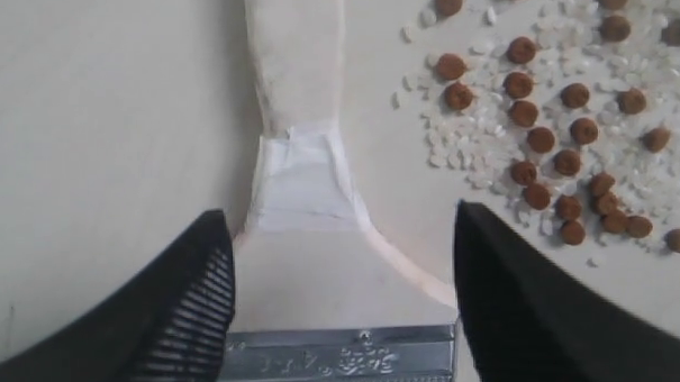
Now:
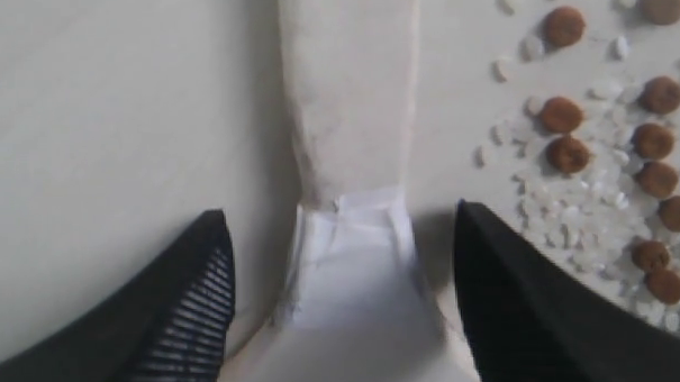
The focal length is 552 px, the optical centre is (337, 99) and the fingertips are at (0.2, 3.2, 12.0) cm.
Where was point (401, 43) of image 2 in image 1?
[330, 11]
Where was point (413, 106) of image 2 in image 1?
[341, 57]
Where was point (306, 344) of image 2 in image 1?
[269, 243]
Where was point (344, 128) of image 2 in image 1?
[292, 74]
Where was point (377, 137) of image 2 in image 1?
[316, 81]
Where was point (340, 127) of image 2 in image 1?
[289, 74]
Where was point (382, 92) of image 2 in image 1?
[318, 47]
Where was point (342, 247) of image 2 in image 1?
[293, 164]
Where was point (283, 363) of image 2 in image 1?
[252, 260]
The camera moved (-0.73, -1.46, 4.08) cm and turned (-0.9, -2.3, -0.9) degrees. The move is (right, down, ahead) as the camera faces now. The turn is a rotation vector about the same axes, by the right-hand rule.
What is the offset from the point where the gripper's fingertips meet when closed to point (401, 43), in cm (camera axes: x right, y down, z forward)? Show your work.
Match in image 1: (330, 11)
Lens distortion: small
Corrected for the turn = (330, 11) rotated by (0.9, 2.3, 0.9) degrees = (354, 2)
Shift in x = 354 - 401 = -47 px
Pixels from centre = 354 - 337 = 17 px
Depth = (focal length * move right - pixels from centre * move ahead) / shift = (552 * (-0.73) - 17 * 4.08) / (-47) = (-402.96 - 69.36) / (-47) = -472.32 / (-47) = 10.0 cm
Right of the camera = (x - centre x) * depth / focal length = (401 - 337) * 10.0 / 552 = 1.2 cm
Down from the camera = (y - centre y) * depth / focal length = (43 - 99) * 10.0 / 552 = -1.0 cm
Offset = (right, down, depth) - fingertips = (1.2, -1.0, 10.0) - (0.2, 3.2, 12.0) = (1.0, -4.2, -2.0) cm
If I closed now, would that point be between the fingertips? no
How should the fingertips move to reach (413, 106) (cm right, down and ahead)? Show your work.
Match in image 1: (341, 57)
Lens distortion: small
Corrected for the turn = (341, 57) rotated by (0.9, 2.3, 0.9) degrees = (364, 48)
Shift in y = 48 - 106 = -58 px
Pixels from centre = 48 - 99 = -51 px
Depth = (focal length * move down - pixels from centre * move ahead) / shift = (552 * (-1.46) - (-51) * 4.08) / (-58) = (-805.92 - (-208.08)) / (-58) = -597.84 / (-58) = 10.3 cm
Right of the camera = (x - centre x) * depth / focal length = (413 - 337) * 10.3 / 552 = 1.4 cm
Down from the camera = (y - centre y) * depth / focal length = (106 - 99) * 10.3 / 552 = 0.1 cm
Offset = (right, down, depth) - fingertips = (1.4, 0.1, 10.3) - (0.2, 3.2, 12.0) = (1.2, -3.1, -1.7) cm
If I closed now, would that point be between the fingertips? no
